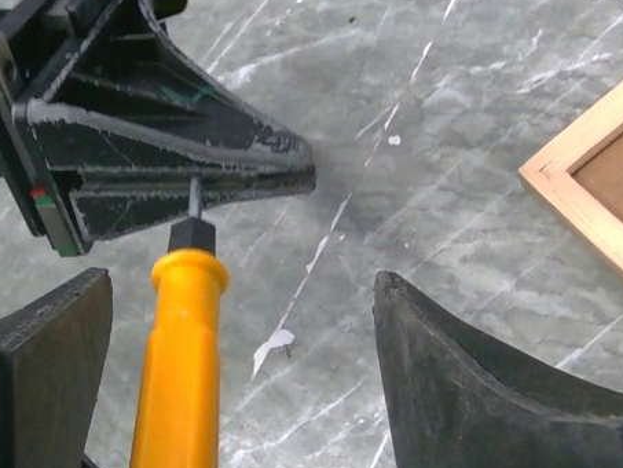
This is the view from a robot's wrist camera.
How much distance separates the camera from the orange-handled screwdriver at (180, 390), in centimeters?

Close to 11.3 cm.

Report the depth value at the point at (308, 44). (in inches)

Looks like 14.8 in.

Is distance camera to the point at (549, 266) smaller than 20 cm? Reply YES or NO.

NO

